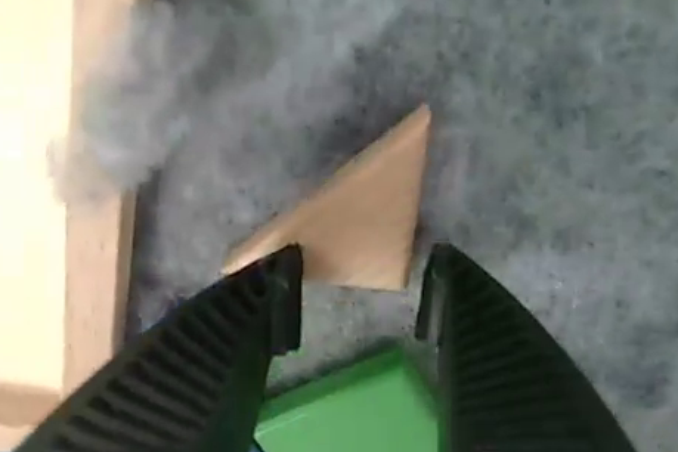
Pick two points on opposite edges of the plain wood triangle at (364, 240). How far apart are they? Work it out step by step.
True size ≈ 2.4 cm
Endpoints: (322, 186), (402, 290)
Apparent size = sqrt((402 - 322)^2 + (290 - 186)^2) = 131 px
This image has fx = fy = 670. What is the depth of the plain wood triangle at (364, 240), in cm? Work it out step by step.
Depth = focal length * true size / apparent size = 670 * 2.4 / 131 = 12.3 cm
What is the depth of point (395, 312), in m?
0.13
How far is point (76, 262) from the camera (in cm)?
12.0
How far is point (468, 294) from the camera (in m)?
0.11
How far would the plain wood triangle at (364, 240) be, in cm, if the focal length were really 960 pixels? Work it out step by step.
Depth = focal length * true size / apparent size = 960 * 2.4 / 131 = 17.6 cm
